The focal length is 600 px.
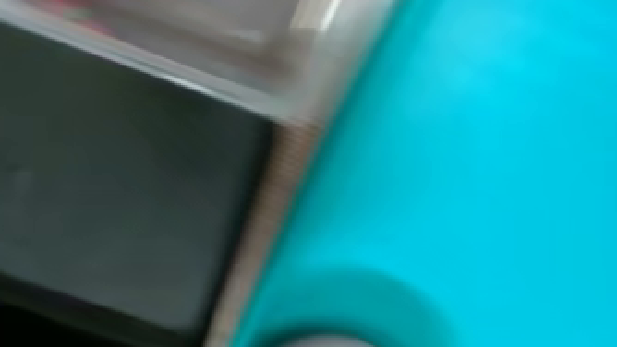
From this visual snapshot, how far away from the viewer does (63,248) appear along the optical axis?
0.335m

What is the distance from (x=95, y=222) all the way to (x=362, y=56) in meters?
0.174

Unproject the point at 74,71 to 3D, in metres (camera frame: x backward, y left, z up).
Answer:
(-0.314, 0.125, 0.055)

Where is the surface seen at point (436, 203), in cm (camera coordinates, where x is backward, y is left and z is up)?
(-33.8, -6.9, -1.7)

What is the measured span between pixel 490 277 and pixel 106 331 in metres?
0.227

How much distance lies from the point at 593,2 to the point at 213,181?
21.3cm

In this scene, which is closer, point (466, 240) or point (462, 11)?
point (462, 11)

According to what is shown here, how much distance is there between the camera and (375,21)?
31.6 cm

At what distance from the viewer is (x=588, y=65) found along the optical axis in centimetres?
32.5

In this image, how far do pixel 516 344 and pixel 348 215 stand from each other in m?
0.127

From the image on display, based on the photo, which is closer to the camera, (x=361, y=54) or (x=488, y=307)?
(x=361, y=54)

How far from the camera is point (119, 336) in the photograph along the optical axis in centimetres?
34.9

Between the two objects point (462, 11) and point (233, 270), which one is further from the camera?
point (233, 270)

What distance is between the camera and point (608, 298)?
0.353 metres

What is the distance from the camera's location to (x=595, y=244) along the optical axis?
34.6 centimetres

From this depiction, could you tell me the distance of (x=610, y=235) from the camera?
0.345 m

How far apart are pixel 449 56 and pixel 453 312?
0.472 feet

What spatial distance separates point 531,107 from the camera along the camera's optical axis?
0.329m

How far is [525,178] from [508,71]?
0.058m

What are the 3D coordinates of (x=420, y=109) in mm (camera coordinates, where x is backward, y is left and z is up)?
(-326, -57, 33)

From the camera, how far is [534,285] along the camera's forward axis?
350mm
